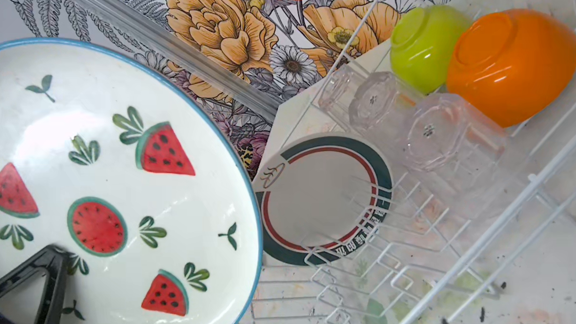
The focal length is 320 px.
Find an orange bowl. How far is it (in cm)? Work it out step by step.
Location: (516, 53)
Edge pixels: (466, 31), (559, 93)
Span in the image = sqrt((559 - 466)**2 + (93 - 31)**2) = 112 px
Physical span ~ 9.6 cm
Depth = focal length * physical span / span in the image = 320 * 9.6 / 112 = 27.4 cm
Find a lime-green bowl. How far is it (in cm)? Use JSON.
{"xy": [430, 29], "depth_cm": 37.4}
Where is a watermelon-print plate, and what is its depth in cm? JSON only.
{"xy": [71, 154], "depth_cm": 19.3}
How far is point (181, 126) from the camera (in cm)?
18.1
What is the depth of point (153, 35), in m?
0.772
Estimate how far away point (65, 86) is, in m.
0.177
